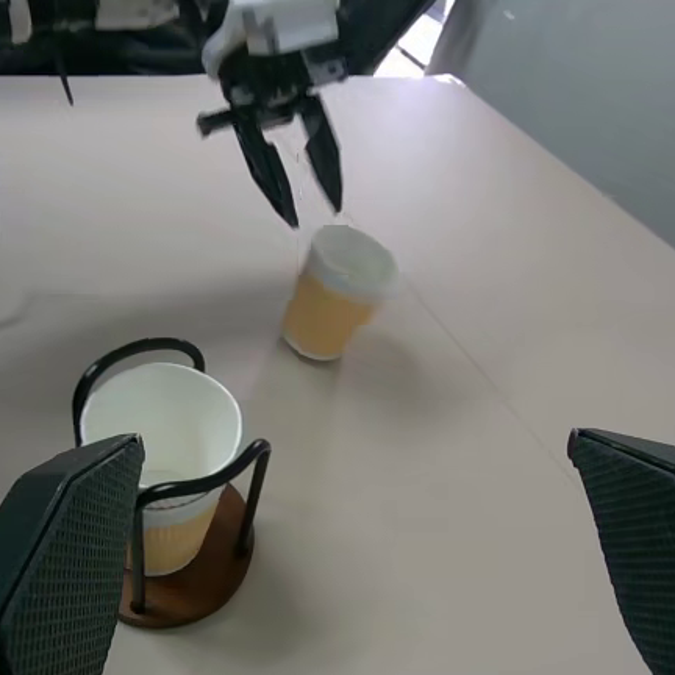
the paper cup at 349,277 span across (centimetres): 5.9
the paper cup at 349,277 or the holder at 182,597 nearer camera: holder
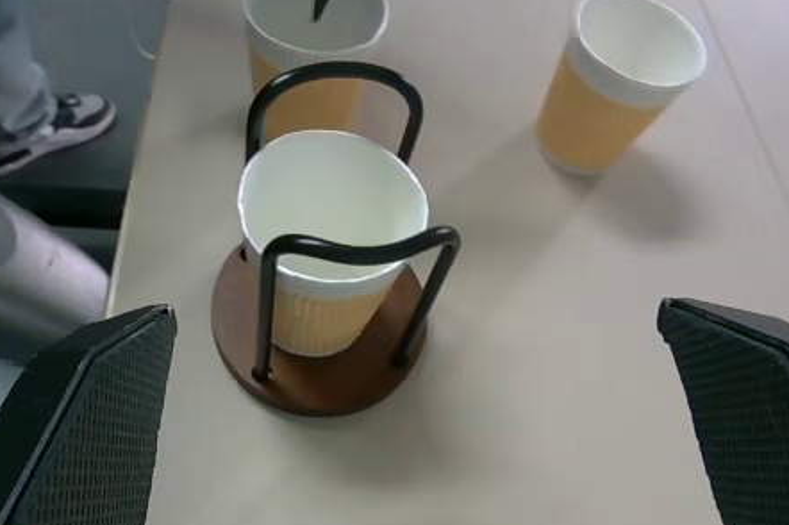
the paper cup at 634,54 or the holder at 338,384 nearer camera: holder
